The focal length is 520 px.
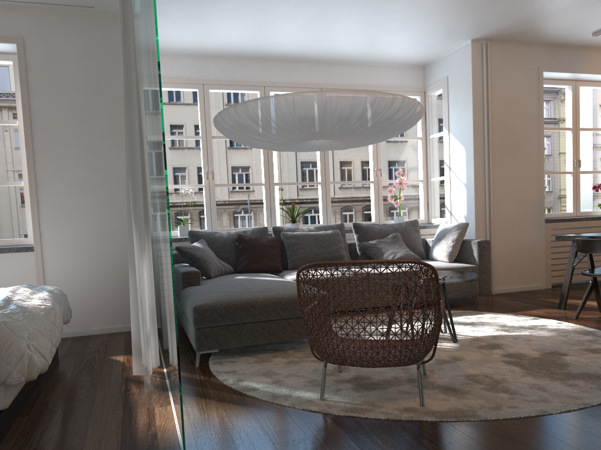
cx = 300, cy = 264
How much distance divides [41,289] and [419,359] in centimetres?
266

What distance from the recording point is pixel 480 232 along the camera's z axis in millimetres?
5776

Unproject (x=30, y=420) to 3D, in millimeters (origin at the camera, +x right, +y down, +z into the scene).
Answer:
(-1317, 763, 2528)

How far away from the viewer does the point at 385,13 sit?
15.6 ft

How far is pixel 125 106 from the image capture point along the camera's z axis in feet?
9.69

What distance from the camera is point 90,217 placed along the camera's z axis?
4544 millimetres

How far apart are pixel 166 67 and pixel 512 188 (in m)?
4.04

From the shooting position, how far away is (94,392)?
9.58 feet

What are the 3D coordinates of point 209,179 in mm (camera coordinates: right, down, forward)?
(-1008, -940, 5772)

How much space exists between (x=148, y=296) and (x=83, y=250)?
175 cm

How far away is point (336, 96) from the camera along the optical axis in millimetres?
2958

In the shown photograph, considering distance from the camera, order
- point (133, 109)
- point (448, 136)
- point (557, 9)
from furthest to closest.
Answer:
point (448, 136), point (557, 9), point (133, 109)

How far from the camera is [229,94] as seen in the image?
58.7 m

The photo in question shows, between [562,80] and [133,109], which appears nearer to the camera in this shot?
[133,109]

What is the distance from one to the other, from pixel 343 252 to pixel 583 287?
2.93 meters

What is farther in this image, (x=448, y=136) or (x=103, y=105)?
(x=448, y=136)

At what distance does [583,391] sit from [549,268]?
3.90m

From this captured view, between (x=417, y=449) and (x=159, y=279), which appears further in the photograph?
(x=159, y=279)

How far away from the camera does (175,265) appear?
5029 millimetres

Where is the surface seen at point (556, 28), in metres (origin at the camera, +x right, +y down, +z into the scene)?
(2.64, -2.44, 5.37)

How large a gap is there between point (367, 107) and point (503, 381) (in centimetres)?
172

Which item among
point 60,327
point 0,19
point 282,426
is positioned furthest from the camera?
point 0,19

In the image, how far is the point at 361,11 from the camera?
4700 mm
